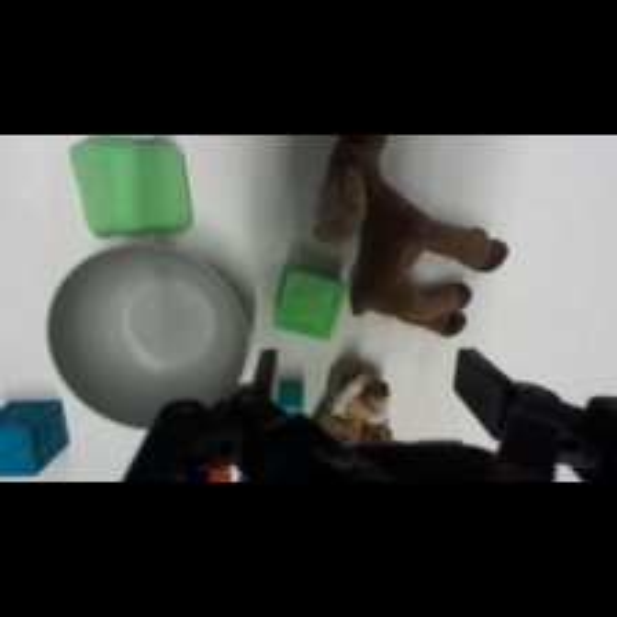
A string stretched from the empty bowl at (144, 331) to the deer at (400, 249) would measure 269 mm.
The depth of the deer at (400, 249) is 291 mm.
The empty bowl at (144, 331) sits 348 mm from the camera.
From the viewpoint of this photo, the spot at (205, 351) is 356 mm away.
